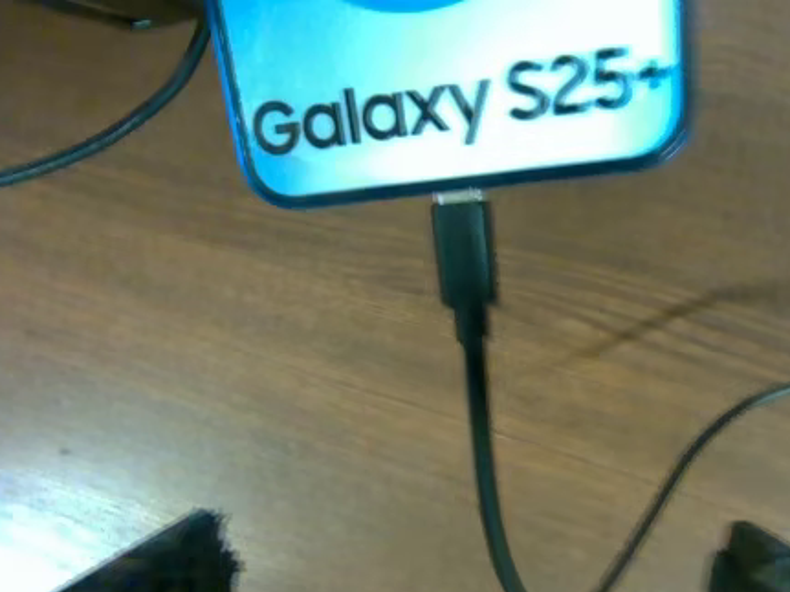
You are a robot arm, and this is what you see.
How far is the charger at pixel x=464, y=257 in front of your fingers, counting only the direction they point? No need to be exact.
approximately 3 cm
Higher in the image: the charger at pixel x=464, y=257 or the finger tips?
the charger at pixel x=464, y=257
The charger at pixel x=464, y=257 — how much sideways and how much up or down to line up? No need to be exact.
left: 0 cm, up: 4 cm
